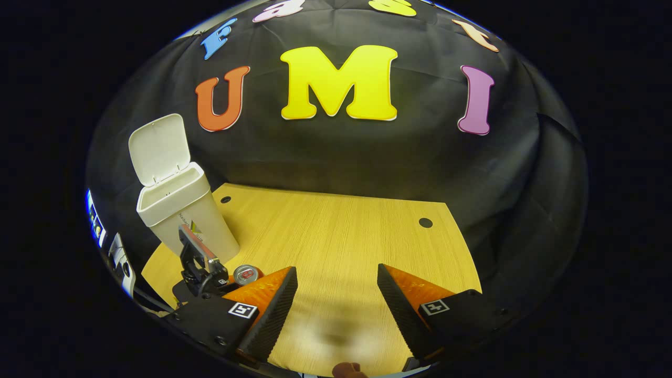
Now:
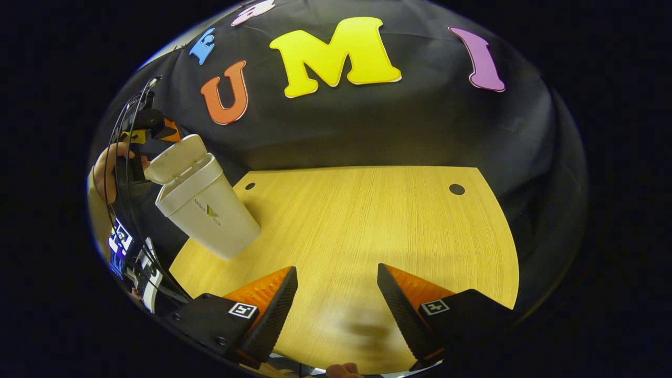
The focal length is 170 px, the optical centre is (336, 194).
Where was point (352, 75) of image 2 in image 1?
[351, 108]
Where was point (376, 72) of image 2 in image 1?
[375, 109]
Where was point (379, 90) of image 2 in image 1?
[373, 126]
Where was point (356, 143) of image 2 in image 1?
[339, 172]
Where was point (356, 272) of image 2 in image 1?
[336, 295]
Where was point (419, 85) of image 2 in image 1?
[410, 126]
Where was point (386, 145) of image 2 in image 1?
[366, 177]
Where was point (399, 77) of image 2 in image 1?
[394, 117]
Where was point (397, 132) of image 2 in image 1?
[379, 167]
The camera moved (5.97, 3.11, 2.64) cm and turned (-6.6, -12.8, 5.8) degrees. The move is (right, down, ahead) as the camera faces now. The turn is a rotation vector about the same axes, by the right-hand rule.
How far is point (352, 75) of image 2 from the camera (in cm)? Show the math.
Same point in image 1: (351, 108)
Lens distortion: too large to triangulate
Depth by eye ≈ 34.9 cm
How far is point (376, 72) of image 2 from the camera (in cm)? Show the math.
Same point in image 1: (375, 109)
Lens distortion: too large to triangulate
Depth by eye ≈ 32.6 cm
